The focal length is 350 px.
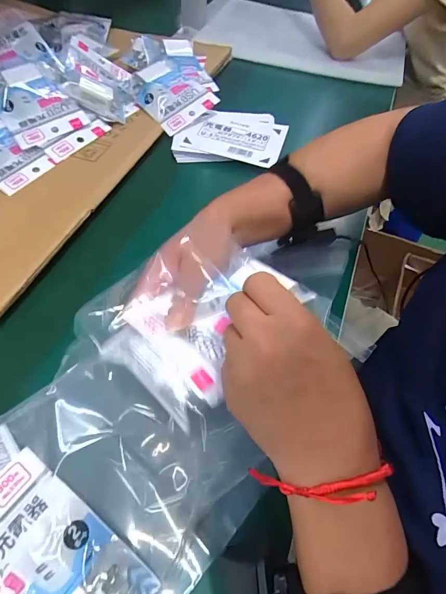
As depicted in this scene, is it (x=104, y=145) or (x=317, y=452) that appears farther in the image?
(x=104, y=145)

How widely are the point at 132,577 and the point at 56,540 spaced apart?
0.058 m

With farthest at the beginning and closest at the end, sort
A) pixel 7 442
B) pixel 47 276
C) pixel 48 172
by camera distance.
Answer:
pixel 48 172 > pixel 47 276 > pixel 7 442

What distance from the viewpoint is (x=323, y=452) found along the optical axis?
0.183m

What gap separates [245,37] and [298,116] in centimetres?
31.6

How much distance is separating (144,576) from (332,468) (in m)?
0.165

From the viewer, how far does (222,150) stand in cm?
50.8

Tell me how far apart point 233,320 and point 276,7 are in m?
0.941

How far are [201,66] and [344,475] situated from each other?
663mm

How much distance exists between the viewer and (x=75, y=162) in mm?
473

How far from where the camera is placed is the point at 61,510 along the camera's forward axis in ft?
0.785

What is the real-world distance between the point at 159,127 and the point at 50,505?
485 mm

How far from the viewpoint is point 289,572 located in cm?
19.9

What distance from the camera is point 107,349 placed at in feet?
0.847

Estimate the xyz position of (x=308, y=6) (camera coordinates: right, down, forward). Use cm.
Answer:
(20.2, -68.8, 83.7)

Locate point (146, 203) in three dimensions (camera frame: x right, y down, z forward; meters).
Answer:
(-0.101, -0.125, 0.470)

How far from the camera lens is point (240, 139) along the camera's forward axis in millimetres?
524

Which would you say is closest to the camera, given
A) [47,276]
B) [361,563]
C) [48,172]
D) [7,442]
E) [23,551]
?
[361,563]

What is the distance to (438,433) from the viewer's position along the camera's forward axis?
0.235 m

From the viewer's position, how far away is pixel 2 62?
1.731 feet

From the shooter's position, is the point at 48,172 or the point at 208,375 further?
the point at 48,172

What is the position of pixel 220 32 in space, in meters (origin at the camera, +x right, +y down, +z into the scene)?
(-0.007, -0.605, 0.810)

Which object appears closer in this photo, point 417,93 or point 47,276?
point 47,276
